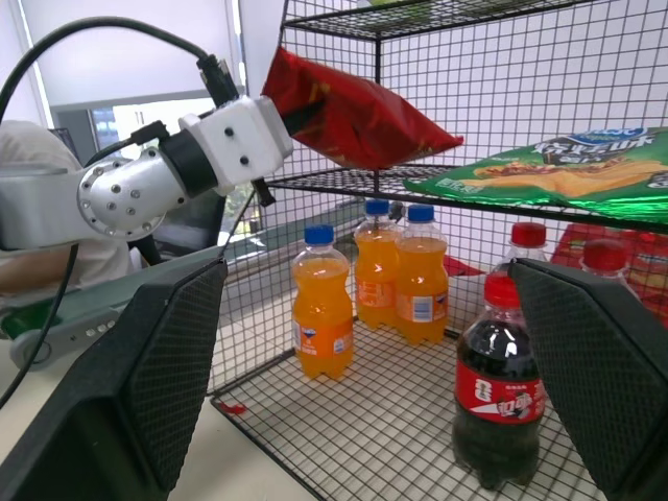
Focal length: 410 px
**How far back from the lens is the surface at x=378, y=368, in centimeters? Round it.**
roughly 44 centimeters

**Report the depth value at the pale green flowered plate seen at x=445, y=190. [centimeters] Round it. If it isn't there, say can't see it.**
can't see it

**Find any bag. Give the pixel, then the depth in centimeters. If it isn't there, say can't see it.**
x=355, y=114, 30 centimeters

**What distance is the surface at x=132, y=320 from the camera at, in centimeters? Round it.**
roughly 7 centimeters

